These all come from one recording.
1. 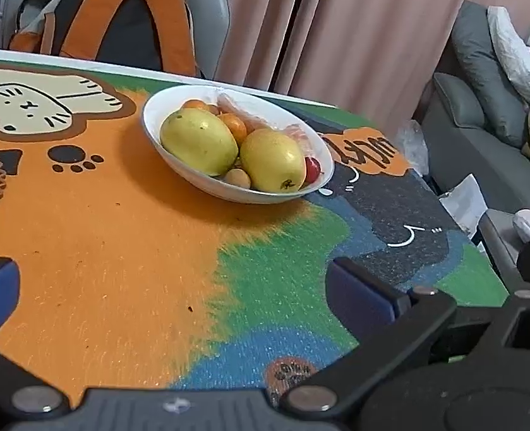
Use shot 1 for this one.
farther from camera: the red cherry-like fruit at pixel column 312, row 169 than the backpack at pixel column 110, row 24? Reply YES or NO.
NO
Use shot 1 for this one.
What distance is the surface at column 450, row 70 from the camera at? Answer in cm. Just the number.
221.0
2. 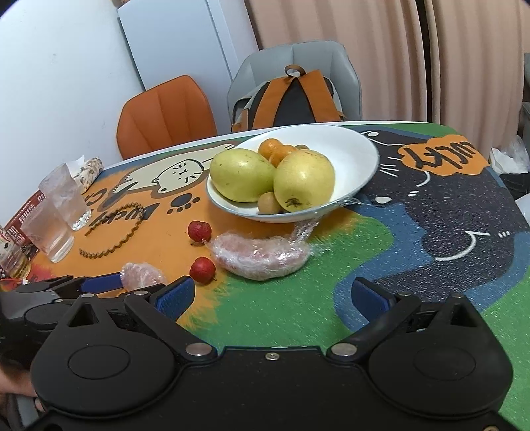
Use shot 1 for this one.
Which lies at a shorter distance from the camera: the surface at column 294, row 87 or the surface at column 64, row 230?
surface at column 64, row 230
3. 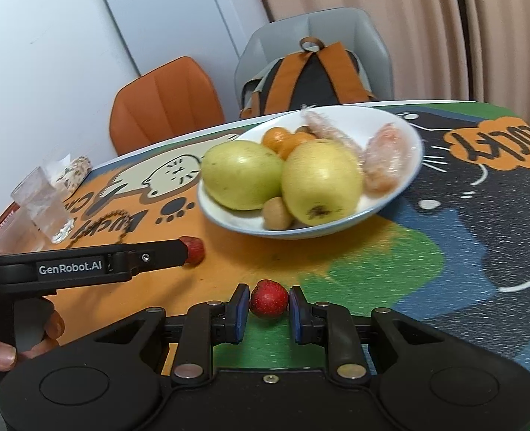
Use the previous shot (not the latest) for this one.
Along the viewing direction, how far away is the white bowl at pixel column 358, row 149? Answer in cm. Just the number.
28.9
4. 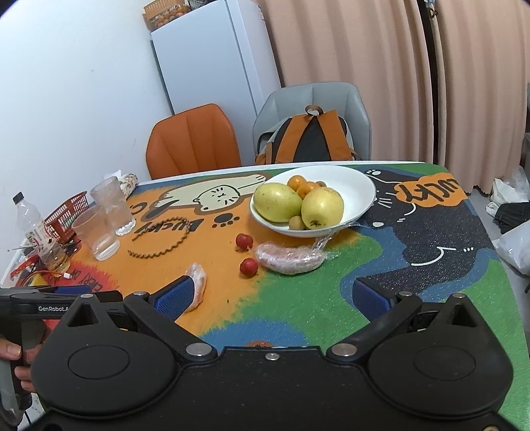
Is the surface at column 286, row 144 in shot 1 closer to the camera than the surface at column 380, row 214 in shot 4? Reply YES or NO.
NO
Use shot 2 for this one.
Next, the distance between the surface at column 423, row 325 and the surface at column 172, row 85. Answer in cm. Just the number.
123.3
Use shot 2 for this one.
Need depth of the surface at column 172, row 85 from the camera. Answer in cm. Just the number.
97.0
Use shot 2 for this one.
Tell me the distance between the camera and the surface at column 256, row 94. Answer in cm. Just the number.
75.9
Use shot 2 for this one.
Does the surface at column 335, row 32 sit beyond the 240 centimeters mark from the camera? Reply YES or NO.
NO
